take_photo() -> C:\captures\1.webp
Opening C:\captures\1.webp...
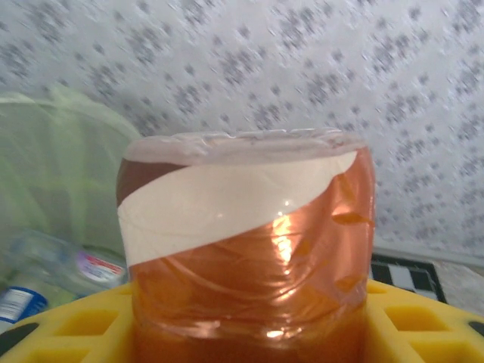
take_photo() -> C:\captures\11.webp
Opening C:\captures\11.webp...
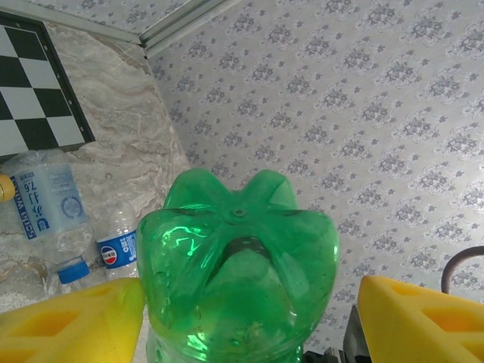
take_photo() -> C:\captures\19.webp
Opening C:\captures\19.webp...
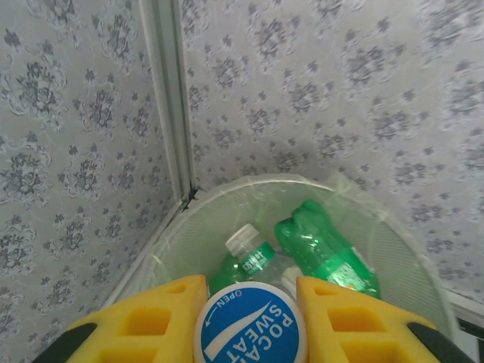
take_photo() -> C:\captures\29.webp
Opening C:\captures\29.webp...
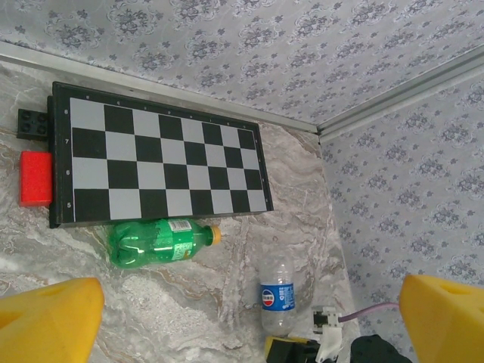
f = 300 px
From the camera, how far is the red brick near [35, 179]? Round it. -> About 13 inches from the camera.
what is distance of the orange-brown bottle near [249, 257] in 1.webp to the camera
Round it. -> Estimated at 2 inches.
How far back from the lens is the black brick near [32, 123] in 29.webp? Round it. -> Somewhere near 14 inches.
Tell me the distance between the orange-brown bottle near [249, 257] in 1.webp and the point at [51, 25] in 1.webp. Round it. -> Straight line: 17 inches.
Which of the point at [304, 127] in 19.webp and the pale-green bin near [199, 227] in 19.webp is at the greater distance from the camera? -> The point at [304, 127] in 19.webp is further.
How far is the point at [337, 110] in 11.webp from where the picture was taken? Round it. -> Somewhere near 25 inches.
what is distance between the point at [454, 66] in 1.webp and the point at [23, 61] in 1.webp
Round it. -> Roughly 22 inches.
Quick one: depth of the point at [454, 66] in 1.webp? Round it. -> Around 14 inches.
